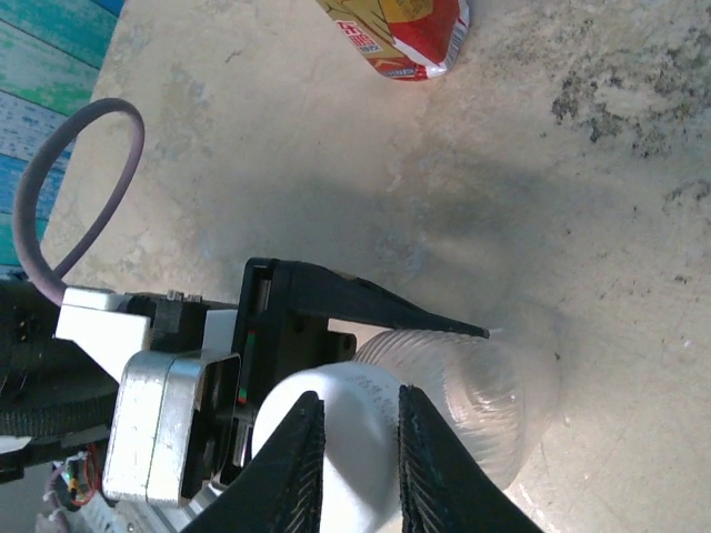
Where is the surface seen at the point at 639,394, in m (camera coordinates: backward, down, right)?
(-0.235, 0.071, 0.154)

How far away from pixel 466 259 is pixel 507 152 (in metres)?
0.076

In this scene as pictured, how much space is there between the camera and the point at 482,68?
0.998 feet

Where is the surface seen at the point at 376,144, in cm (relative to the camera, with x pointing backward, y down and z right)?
(-34.2, -9.4, 1.6)

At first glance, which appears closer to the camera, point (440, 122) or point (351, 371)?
point (351, 371)

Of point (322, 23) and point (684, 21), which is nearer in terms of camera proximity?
point (684, 21)

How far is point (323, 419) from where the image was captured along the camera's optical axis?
3.65 inches

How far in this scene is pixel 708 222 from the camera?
0.229 metres

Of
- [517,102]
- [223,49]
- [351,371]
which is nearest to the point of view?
[351,371]

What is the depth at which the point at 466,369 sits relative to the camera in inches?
6.26

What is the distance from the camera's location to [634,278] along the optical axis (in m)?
0.242

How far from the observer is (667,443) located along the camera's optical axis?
226 mm

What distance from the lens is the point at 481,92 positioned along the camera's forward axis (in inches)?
11.91

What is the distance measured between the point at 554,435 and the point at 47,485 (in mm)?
577

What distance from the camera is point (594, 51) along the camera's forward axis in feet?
0.878

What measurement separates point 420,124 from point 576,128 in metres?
0.106

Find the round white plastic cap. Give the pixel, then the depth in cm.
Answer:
(361, 478), 9.1 cm

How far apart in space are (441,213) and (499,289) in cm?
6.6
